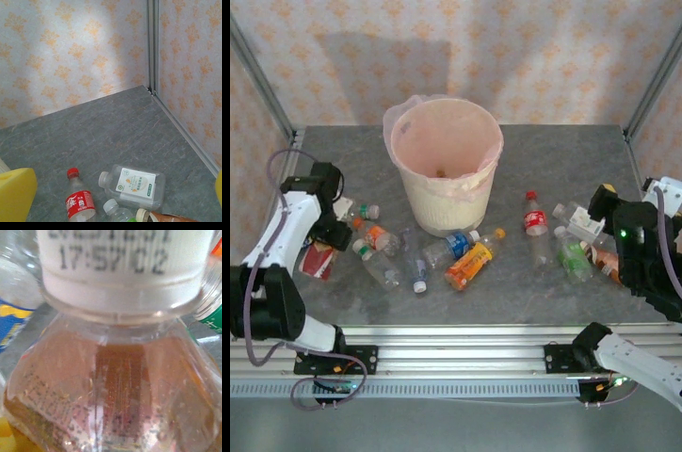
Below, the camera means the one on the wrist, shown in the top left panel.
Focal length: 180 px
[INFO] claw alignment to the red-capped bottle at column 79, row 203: left 0.10 m, then down 0.29 m
